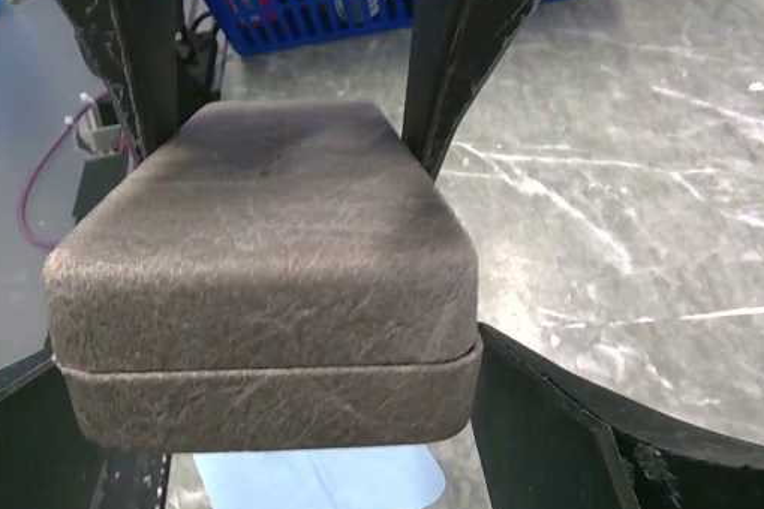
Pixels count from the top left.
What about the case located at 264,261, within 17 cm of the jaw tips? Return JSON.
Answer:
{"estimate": true}
